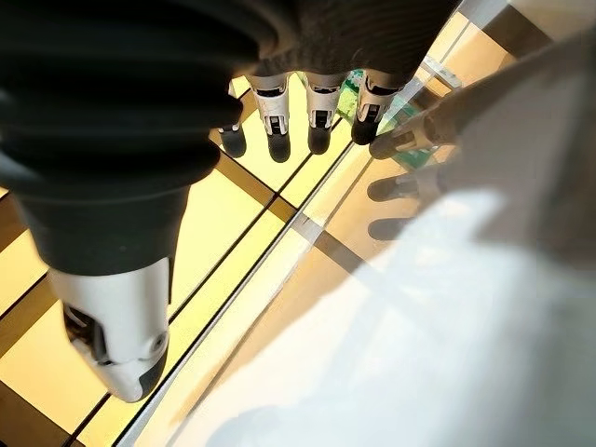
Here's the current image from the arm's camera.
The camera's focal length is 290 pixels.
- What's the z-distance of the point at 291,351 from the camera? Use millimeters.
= 117
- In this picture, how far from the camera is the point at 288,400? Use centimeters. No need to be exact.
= 10
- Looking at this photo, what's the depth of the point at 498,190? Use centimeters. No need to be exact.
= 8
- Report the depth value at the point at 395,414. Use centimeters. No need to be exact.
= 7
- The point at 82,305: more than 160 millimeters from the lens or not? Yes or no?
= no
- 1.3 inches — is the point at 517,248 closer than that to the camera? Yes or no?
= no
